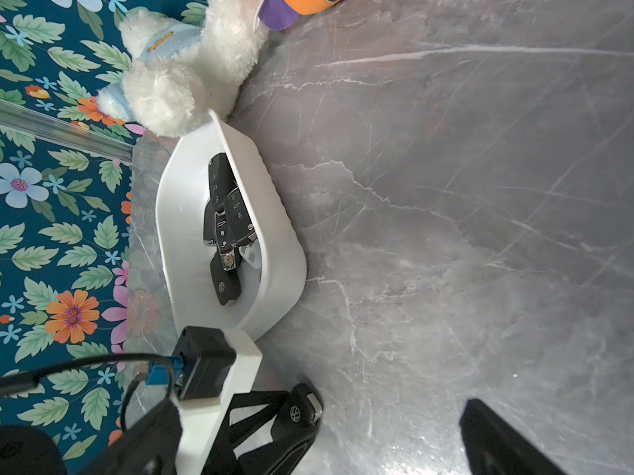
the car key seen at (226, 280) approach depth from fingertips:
0.22 m
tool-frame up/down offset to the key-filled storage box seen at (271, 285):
down: 0.04 m
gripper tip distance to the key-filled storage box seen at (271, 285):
0.14 m
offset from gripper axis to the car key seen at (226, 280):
left: 0.10 m, down: 0.09 m
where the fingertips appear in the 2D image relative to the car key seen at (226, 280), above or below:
below
